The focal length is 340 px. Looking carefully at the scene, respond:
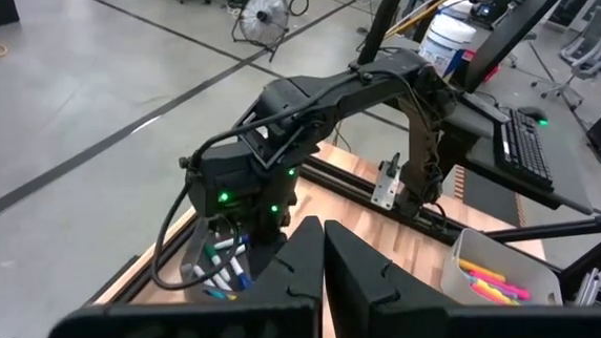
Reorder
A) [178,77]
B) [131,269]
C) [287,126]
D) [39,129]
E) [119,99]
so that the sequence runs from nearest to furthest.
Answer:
[287,126] → [131,269] → [39,129] → [119,99] → [178,77]

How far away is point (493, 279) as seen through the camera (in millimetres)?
691

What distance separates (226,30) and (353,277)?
3886 mm

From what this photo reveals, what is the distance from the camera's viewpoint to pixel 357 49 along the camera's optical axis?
408.3 centimetres

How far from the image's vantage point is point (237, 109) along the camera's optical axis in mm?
2528

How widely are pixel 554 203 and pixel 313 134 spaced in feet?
2.981

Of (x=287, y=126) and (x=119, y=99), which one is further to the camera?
(x=119, y=99)

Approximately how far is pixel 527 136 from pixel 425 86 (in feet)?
2.807

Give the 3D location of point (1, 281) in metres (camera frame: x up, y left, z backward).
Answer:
(-0.430, 1.139, -1.257)

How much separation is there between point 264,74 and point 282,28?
697 millimetres

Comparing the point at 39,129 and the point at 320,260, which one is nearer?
the point at 320,260

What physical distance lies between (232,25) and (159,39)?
3.051 ft

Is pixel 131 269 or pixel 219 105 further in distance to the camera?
pixel 219 105

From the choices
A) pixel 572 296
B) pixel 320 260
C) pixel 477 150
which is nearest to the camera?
pixel 320 260

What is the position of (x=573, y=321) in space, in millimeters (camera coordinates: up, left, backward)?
(-16, -29, -36)

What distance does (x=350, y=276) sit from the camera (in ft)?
0.237

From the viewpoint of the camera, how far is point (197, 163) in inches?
13.51

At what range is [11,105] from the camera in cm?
199.0

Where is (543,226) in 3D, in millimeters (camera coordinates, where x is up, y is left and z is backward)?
(-115, -490, -685)

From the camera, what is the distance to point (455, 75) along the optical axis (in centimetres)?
106.5

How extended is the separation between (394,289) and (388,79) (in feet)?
1.228

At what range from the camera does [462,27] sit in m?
0.862

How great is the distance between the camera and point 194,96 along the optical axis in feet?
8.318
